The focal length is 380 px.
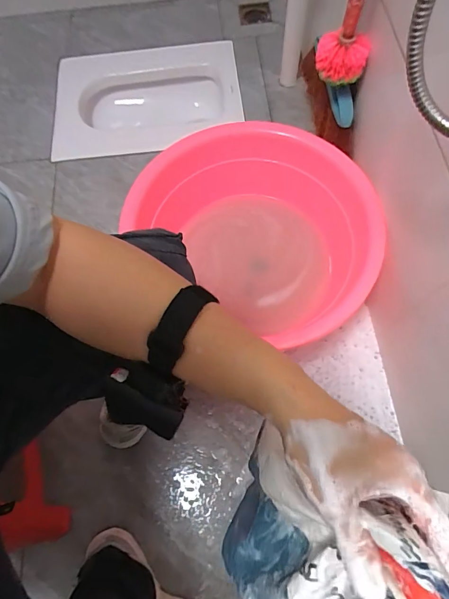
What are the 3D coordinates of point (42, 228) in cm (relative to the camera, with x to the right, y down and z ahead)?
(-13.1, -5.1, 27.2)

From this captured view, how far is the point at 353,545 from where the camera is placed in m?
0.240

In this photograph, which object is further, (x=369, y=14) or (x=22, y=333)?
(x=369, y=14)

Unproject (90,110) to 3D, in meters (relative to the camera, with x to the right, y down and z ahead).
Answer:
(-0.415, -0.585, 1.174)

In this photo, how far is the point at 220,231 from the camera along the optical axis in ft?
2.974

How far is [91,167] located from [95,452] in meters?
0.730

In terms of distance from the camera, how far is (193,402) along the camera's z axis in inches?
30.18

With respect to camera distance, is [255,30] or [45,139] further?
[255,30]

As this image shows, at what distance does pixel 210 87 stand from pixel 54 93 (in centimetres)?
46.6

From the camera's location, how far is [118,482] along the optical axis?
73.3 centimetres

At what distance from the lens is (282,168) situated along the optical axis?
0.851 meters

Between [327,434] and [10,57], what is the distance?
1466 millimetres

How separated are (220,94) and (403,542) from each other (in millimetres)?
1260

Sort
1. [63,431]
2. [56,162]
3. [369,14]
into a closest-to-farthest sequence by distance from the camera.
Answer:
[369,14] → [63,431] → [56,162]

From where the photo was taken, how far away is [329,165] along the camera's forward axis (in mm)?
792

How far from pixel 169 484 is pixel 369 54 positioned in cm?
87.5

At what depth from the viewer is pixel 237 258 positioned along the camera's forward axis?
0.896 meters

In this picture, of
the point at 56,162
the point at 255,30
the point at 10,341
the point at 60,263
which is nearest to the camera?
the point at 60,263

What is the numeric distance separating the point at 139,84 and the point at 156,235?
38.57 inches

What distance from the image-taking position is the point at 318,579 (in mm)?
267

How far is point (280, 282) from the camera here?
2.834 feet

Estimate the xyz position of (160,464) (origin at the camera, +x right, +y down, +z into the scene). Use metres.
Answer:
(-0.124, 0.320, 0.737)

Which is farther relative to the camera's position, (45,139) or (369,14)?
(45,139)
